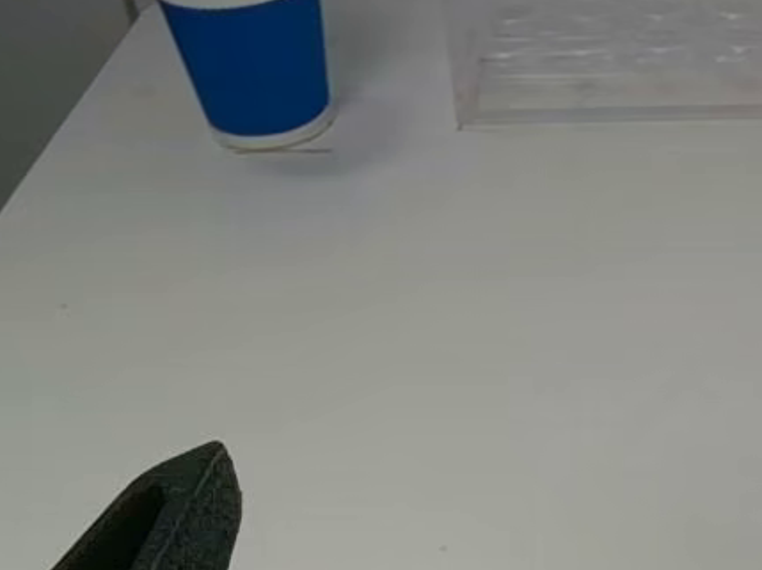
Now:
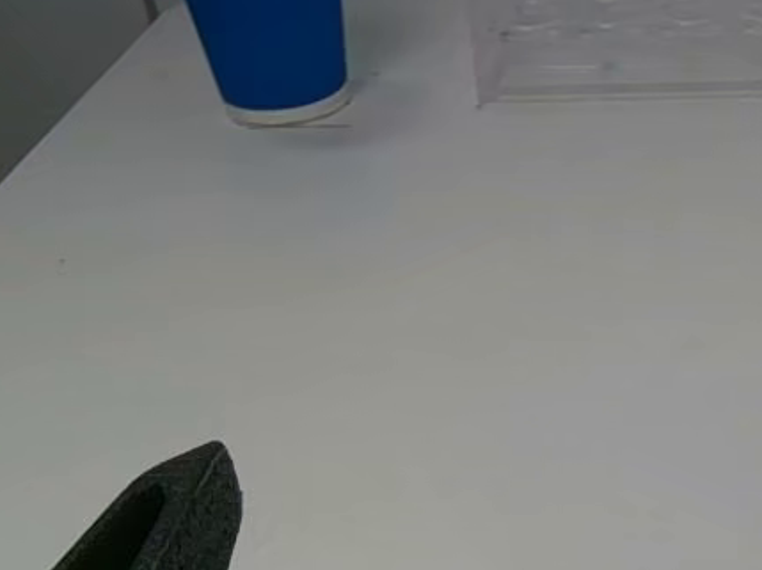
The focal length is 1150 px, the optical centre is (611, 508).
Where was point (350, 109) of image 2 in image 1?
[333, 130]
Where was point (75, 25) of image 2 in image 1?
[53, 14]
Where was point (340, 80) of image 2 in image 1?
[323, 103]
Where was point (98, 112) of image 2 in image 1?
[87, 132]
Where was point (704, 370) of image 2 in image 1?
[673, 426]
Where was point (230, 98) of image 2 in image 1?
[216, 124]
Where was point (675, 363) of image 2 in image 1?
[647, 418]
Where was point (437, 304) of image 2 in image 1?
[425, 354]
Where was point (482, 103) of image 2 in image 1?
[462, 125]
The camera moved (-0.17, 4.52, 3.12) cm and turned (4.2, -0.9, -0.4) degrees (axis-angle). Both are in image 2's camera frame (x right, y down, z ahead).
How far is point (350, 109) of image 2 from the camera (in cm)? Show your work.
In image 1: (333, 130)
Lens distortion: small
With the camera's turn undone = (333, 130) rotated by (-4.2, 0.9, 0.4) degrees = (360, 221)
Parallax in y = 221 - 109 = 112 px
Pixels from centre = 221 - 508 = -287 px
Depth = (focal length × move down - pixels from centre × move ahead) / parallax = (1150 × 4.52 - (-287) × 3.12) / 112 = (5198 - (-895.44)) / 112 = 6093.44 / 112 = 54.4 cm
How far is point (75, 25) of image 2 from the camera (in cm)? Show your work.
In image 1: (53, 14)
Lens distortion: small
With the camera's turn undone = (53, 14) rotated by (-4.2, 0.9, 0.4) degrees = (93, 111)
Parallax in y = 111 - 25 = 86 px
Pixels from centre = 111 - 508 = -397 px
Depth = (focal length × move down - pixels from centre × move ahead) / parallax = (1150 × 4.52 - (-397) × 3.12) / 86 = (5198 - (-1238.64)) / 86 = 6436.64 / 86 = 74.8 cm
